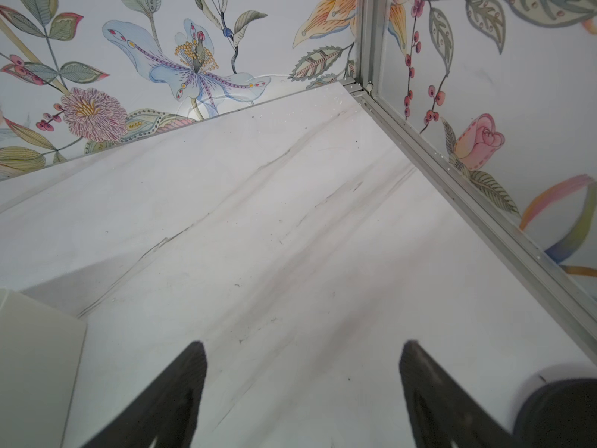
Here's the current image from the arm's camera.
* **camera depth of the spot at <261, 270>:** 232 millimeters
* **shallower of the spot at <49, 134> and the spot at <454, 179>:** the spot at <454, 179>
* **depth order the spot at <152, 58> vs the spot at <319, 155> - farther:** the spot at <152, 58>
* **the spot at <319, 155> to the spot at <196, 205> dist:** 159 millimeters
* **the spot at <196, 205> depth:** 293 millimeters
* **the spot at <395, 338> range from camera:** 185 millimeters
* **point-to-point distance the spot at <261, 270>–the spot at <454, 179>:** 268 millimeters
